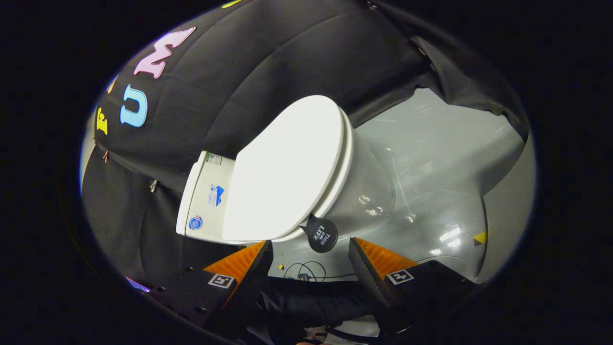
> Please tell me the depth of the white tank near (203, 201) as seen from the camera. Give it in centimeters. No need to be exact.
It's roughly 41 centimeters from the lens.
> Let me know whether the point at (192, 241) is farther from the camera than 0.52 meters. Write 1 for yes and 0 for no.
1
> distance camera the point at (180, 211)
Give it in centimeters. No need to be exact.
It's about 44 centimeters away.
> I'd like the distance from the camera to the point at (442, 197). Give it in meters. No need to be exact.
It's 0.32 meters away.
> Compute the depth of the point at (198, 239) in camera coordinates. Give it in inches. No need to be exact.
Depth: 14 inches.
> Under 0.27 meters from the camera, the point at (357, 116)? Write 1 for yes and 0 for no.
0
